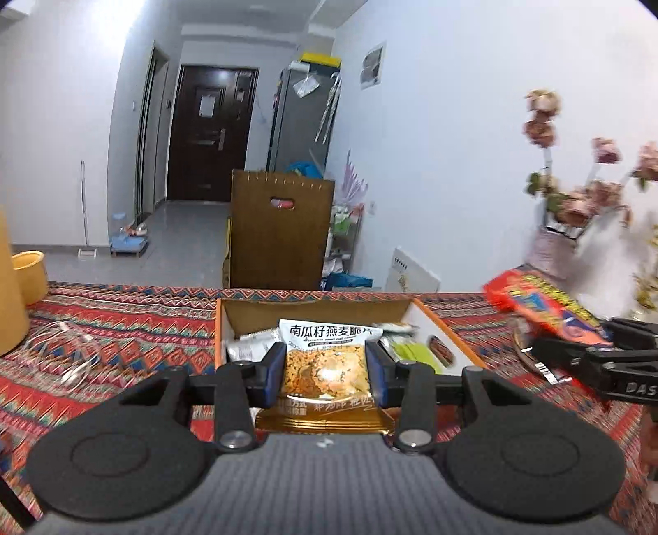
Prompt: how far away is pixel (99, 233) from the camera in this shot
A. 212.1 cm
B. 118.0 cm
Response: A

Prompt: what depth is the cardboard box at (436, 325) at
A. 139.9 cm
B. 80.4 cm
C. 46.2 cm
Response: C

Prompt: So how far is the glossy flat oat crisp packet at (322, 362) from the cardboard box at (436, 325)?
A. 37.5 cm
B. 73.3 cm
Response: A

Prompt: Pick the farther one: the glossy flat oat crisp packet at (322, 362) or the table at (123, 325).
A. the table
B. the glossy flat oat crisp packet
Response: A

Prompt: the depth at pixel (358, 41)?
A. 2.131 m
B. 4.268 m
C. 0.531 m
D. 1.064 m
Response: A

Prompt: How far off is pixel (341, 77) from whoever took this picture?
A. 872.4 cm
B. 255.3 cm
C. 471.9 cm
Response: B

